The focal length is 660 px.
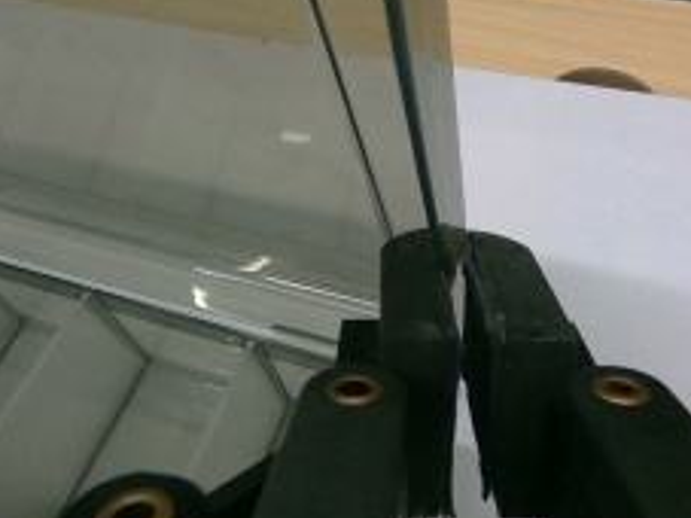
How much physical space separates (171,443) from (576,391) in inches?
5.96

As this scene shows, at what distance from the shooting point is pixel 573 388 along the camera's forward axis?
7.0 cm

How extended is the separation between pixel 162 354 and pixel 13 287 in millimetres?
48

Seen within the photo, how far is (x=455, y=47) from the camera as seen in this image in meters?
0.311

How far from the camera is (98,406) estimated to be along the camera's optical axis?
0.192 metres

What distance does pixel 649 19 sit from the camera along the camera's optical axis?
0.998ft

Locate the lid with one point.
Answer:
(129,111)

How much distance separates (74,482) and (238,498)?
146mm

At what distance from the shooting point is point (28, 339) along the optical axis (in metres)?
0.222

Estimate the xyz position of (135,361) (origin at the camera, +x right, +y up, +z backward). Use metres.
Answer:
(-0.062, -0.030, -0.203)

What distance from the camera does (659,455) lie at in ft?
0.192

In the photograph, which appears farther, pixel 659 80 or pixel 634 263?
pixel 659 80

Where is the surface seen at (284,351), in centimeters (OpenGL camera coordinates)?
(-1.4, -2.2, -15.9)

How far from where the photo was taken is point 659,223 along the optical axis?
0.212 metres

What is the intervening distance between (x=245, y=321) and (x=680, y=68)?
0.235 metres

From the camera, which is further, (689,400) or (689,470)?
(689,400)

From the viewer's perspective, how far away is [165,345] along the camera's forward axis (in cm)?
20.6
